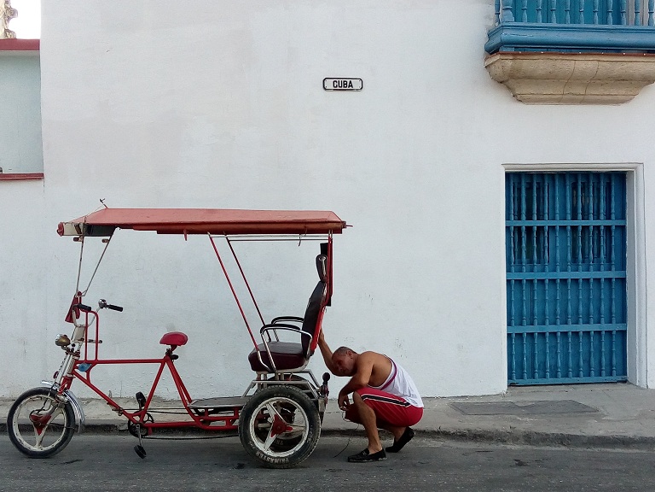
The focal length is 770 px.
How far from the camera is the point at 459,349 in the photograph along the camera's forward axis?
791cm

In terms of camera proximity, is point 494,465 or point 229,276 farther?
point 229,276

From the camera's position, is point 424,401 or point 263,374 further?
point 424,401

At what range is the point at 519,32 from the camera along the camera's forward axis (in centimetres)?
748

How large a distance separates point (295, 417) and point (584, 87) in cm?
452

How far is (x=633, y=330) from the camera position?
820cm

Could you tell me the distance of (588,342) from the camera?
8.23m

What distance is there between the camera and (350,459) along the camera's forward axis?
5.96 meters

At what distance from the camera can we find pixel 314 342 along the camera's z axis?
5934 mm

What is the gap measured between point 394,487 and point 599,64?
186 inches

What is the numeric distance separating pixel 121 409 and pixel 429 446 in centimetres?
257

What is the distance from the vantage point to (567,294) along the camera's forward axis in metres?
8.17

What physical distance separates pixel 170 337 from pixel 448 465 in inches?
93.2

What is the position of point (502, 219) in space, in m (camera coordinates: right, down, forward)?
(1.81, -0.27, 7.93)

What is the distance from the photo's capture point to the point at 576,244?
8.20m

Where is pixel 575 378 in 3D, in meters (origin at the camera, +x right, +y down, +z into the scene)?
(2.66, 1.42, 8.22)

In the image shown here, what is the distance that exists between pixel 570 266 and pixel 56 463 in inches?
212

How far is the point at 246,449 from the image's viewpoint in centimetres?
577

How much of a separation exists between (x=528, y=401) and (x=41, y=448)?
457cm

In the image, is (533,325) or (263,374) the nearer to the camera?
(263,374)

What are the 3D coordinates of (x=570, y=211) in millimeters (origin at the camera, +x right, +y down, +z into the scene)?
(2580, -367, 8148)
